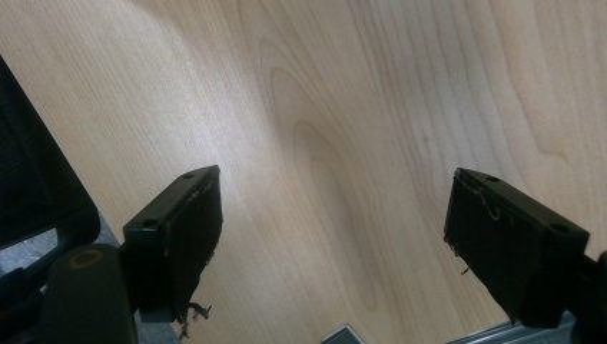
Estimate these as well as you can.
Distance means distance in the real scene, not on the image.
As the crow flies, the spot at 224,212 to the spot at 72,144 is 9.0 centimeters.
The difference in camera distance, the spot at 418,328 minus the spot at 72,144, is 3.3 centimeters.
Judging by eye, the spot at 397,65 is 16.2 centimeters from the camera.
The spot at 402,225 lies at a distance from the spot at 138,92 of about 16.5 centimeters.
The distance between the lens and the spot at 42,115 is 16.5 centimeters.
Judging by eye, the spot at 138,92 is 16.3 centimeters from the camera.
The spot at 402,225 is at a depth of 18.4 centimeters.
